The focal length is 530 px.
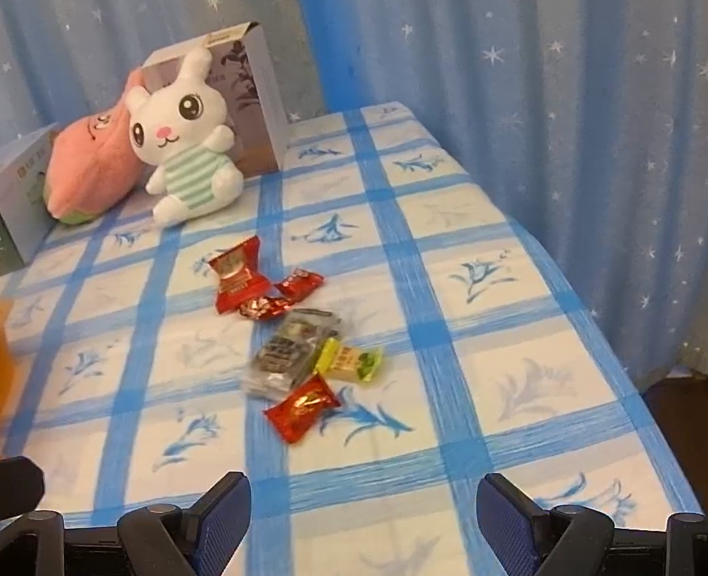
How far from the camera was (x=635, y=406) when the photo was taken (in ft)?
0.996

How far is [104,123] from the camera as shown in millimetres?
668

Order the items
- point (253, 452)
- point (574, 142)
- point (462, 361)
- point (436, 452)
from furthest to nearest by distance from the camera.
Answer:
point (574, 142), point (462, 361), point (253, 452), point (436, 452)

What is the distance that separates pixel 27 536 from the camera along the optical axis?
2.81 inches

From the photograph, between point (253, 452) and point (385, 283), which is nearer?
point (253, 452)

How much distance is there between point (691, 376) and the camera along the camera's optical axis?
1189 millimetres

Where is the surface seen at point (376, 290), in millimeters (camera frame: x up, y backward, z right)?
(-2, -449, 19)

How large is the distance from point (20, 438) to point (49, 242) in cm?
38.5

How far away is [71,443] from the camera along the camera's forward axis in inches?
14.78

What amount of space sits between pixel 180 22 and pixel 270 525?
76.4 cm

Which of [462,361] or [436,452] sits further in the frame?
[462,361]

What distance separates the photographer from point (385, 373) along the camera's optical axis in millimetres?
374

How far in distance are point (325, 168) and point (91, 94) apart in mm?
532

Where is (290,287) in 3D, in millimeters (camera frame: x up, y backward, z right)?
(1, -450, -53)

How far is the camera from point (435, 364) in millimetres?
370

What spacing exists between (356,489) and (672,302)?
3.217ft

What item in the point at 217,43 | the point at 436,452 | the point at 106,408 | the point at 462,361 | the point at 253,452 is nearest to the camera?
the point at 436,452

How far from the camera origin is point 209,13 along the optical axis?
72.4 cm

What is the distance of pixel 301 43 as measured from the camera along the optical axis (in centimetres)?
78.7

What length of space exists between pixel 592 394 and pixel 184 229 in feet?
1.533

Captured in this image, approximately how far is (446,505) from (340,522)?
61 millimetres

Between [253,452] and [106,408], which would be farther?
[106,408]

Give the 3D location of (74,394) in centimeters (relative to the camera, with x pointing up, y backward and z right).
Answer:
(-8.7, -42.1, -24.3)
